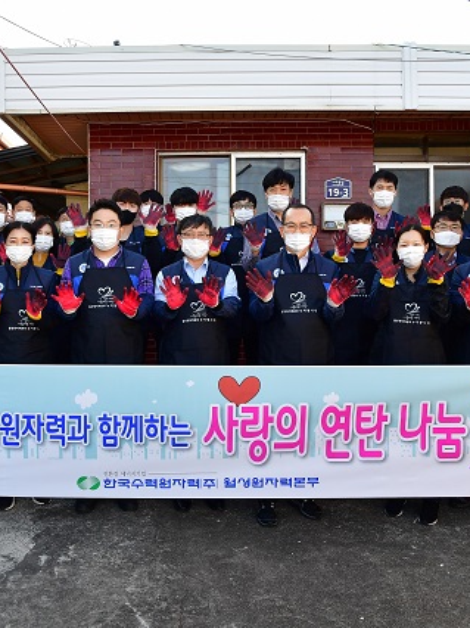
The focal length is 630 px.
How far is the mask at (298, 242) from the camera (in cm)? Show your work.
Endpoints: (284, 242), (311, 242)
Actual span ≈ 14.4 cm
Apparent span = 311 − 284 = 27 px
Depth = focal length × actual span / apparent span = 630 × 14.4 / 27 = 336.0 cm
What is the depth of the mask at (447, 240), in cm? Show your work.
Endpoints: (433, 237), (462, 237)
Actual span ≈ 18.0 cm
Apparent span = 462 − 433 = 29 px
Depth = focal length × actual span / apparent span = 630 × 18.0 / 29 = 391.0 cm
